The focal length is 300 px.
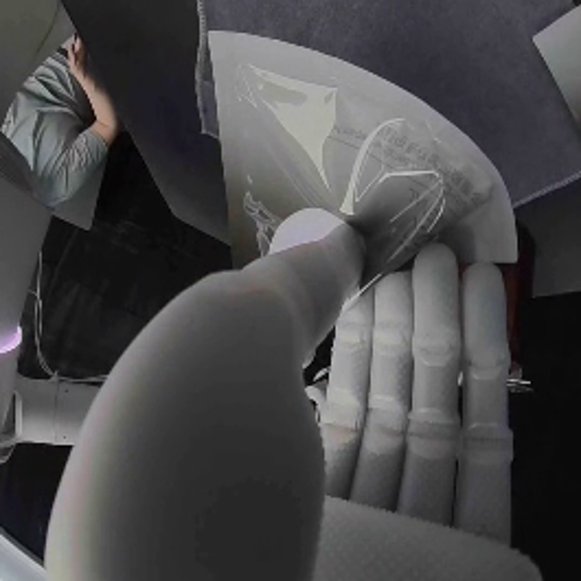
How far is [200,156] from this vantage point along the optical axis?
43.7 cm

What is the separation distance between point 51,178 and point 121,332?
2.410ft

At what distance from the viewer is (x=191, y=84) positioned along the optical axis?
29.6cm

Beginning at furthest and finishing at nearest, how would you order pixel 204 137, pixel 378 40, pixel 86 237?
1. pixel 86 237
2. pixel 204 137
3. pixel 378 40

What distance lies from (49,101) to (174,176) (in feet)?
2.661

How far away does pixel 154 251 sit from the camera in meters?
1.457

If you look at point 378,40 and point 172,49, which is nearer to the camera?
point 378,40

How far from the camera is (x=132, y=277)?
1.410 metres

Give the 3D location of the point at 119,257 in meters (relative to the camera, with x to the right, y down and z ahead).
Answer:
(-0.880, -0.160, 1.393)

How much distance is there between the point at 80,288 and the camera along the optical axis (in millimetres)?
1324

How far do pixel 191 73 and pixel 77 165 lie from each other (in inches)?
36.52

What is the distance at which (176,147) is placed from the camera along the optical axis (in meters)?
0.441

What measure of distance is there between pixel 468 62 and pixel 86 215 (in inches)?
60.41

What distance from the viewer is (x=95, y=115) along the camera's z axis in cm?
95.5

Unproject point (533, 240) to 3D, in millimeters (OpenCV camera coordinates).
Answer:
(232, -48, 229)

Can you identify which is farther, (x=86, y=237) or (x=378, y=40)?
(x=86, y=237)

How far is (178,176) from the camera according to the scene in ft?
1.790

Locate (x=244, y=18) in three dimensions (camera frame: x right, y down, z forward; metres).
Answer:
(-0.034, -0.172, 0.200)

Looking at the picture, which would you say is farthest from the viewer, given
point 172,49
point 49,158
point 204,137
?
point 49,158

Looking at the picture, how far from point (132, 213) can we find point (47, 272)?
0.566 metres

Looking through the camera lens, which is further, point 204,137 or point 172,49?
point 204,137

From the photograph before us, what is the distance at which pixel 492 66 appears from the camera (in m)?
0.143

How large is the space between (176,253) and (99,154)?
0.613m
